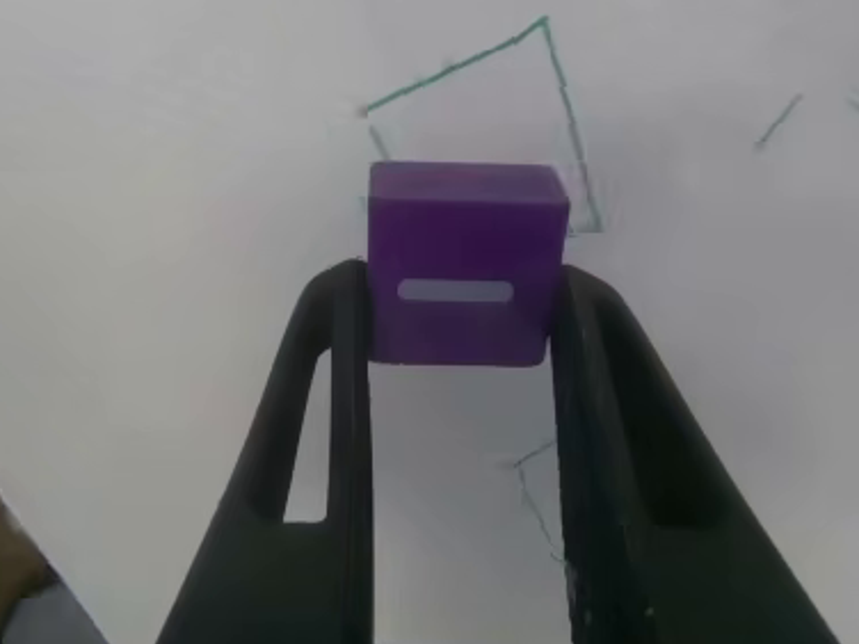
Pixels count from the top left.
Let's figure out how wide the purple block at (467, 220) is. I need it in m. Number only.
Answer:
0.03
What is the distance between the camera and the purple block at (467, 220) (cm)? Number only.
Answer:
11
